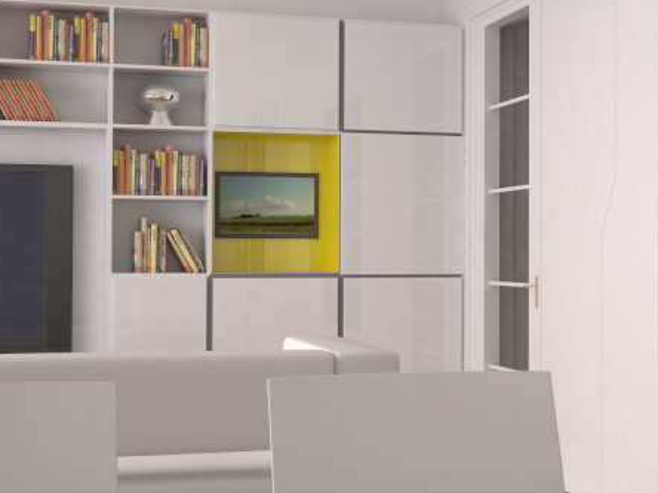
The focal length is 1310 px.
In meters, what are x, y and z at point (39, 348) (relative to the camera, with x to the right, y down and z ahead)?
(-1.58, 0.56, 7.41)

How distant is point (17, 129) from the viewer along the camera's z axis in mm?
7385

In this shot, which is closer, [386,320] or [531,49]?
[531,49]

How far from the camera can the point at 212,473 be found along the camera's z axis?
365 centimetres

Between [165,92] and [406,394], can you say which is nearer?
[406,394]

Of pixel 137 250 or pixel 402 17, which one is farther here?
pixel 402 17

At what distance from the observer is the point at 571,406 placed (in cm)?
612

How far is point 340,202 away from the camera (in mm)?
7554

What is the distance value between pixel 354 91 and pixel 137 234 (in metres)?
1.47

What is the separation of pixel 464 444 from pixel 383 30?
570 centimetres

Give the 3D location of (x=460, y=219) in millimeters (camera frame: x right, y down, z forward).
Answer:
(772, -157, 7687)

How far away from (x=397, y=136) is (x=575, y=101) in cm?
171

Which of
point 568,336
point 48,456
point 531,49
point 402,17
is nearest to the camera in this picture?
point 48,456

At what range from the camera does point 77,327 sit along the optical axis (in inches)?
296

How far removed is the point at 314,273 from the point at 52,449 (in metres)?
5.55

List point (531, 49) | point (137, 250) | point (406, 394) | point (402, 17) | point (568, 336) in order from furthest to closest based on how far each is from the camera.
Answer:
point (402, 17), point (137, 250), point (531, 49), point (568, 336), point (406, 394)

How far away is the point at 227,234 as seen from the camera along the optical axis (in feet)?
25.2

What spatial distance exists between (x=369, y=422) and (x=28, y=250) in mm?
5553

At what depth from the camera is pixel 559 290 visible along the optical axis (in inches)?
247

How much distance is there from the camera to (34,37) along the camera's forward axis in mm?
7249

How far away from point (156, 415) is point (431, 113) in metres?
4.45

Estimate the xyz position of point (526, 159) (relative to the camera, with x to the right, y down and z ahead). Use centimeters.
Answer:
(116, -51, 762)

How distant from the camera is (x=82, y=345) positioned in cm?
752
